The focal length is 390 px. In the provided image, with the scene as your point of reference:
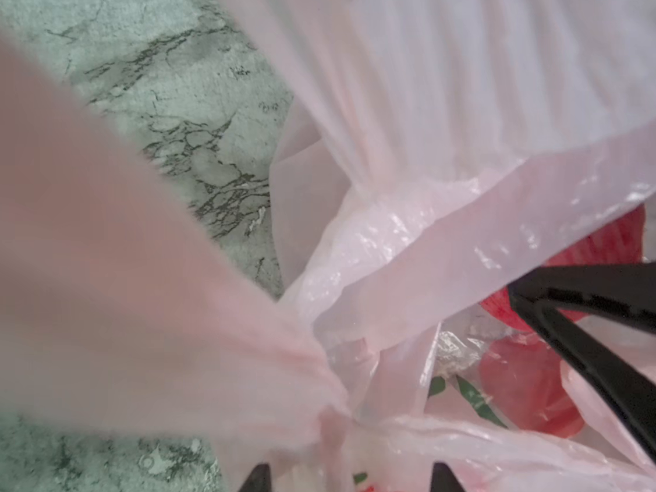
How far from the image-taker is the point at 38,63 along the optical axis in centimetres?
20.9

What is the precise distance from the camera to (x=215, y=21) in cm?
22.1

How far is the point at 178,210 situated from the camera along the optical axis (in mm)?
195

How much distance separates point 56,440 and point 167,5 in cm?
20.9

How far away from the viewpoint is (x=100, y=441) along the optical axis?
16.9 cm

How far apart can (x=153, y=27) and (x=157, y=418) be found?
187mm

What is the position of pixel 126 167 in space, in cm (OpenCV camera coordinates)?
(-9.9, -3.6, 20.0)

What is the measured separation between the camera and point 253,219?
19.6 centimetres

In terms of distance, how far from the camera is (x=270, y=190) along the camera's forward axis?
7.87 inches

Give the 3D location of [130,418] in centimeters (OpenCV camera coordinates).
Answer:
(-8.4, 6.9, 16.7)

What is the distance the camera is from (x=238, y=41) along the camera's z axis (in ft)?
0.718

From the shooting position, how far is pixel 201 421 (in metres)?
0.163

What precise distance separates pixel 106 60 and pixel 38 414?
6.43 inches

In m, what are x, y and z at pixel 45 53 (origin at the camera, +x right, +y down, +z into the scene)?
(-0.144, -0.092, 0.210)

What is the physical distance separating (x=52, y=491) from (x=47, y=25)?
0.210 meters

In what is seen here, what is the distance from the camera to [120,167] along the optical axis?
0.199 meters

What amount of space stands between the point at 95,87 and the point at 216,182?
78 millimetres

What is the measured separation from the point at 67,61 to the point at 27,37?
24mm
